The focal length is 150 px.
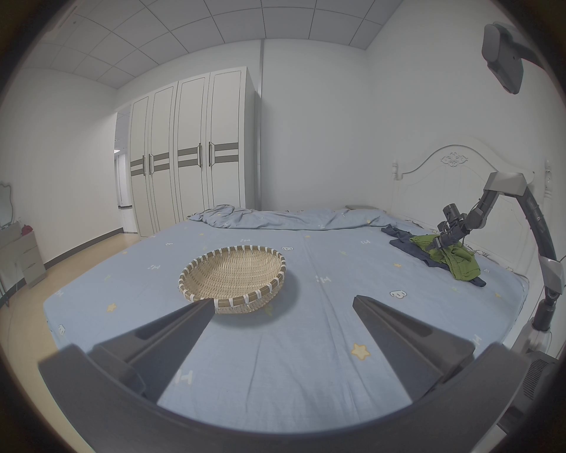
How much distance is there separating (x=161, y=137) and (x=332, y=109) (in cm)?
203.5

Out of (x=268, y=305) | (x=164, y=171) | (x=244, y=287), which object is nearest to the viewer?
(x=268, y=305)

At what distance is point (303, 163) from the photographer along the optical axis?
1810 mm

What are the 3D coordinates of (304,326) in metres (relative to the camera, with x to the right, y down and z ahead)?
(0.047, 0.211, 0.287)

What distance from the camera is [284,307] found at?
0.342 meters

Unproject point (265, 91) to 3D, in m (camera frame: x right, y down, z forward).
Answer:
(-0.215, -1.702, 1.540)

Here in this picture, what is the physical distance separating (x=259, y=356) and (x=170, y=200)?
1775 millimetres

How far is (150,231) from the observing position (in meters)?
1.536

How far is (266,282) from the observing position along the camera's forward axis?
41.4 cm

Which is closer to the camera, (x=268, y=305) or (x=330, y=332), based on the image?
(x=330, y=332)

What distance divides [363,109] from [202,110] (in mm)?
1924

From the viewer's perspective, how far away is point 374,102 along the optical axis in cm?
150.1

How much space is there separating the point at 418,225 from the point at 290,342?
1.364 meters

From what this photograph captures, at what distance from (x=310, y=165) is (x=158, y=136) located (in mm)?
1820

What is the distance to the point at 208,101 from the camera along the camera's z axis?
1.150 metres

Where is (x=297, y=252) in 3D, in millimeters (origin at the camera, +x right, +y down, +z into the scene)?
(63, 108, 636)

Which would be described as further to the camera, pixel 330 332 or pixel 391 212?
pixel 391 212

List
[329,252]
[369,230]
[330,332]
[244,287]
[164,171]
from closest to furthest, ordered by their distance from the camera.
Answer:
[330,332] < [244,287] < [329,252] < [369,230] < [164,171]

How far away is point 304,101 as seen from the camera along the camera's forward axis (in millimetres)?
1571

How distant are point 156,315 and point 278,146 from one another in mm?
1927

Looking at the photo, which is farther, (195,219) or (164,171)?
(164,171)

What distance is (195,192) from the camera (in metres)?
1.418

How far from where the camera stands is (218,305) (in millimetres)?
234
